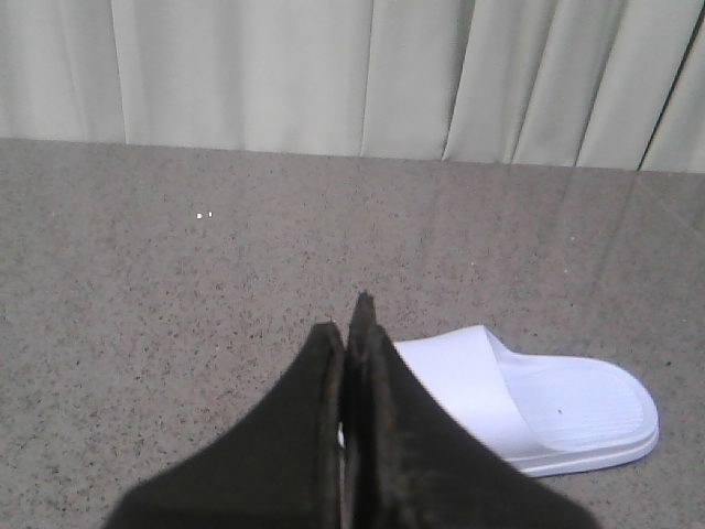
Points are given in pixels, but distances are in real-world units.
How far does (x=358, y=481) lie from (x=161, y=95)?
27.23 inches

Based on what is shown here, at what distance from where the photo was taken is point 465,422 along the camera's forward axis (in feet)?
1.083

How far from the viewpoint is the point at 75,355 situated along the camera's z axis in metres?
0.411

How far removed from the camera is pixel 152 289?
0.481 meters

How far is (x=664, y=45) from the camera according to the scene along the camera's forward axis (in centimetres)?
69.0

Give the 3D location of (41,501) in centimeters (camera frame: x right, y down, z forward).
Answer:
(-18.1, 15.2, 31.5)

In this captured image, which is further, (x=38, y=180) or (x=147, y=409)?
(x=38, y=180)

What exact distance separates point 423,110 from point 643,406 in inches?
18.10

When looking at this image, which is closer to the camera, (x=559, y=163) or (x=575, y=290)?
(x=575, y=290)

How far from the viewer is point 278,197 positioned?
638 mm

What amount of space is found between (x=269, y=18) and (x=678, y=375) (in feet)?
1.841

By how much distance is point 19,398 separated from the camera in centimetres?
37.5

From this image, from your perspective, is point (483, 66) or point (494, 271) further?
point (483, 66)

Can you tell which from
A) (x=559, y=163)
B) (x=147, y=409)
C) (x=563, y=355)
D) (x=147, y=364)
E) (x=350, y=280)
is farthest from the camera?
(x=559, y=163)

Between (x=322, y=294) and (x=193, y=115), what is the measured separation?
35.5 centimetres

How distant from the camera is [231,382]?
1.306 feet

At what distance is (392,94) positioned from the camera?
0.704 meters

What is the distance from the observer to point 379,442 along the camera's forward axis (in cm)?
7.7

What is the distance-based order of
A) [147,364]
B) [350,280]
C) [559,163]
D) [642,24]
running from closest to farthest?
1. [147,364]
2. [350,280]
3. [642,24]
4. [559,163]

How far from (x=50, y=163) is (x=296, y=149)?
1.002ft

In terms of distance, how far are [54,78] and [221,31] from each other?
21.9 centimetres

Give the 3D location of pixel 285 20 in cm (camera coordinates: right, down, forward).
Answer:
(-8.1, -26.3, 65.1)

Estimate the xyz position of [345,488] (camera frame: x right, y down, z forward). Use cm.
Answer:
(-0.2, 4.8, 10.4)
